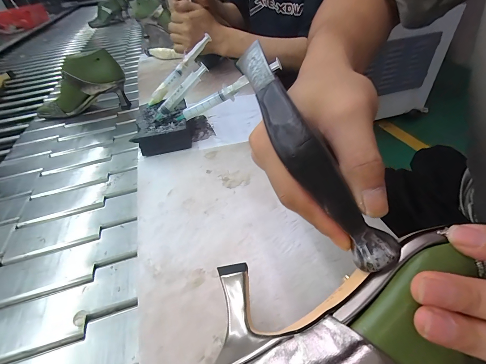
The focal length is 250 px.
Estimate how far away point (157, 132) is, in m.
0.396
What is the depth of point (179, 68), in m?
0.441
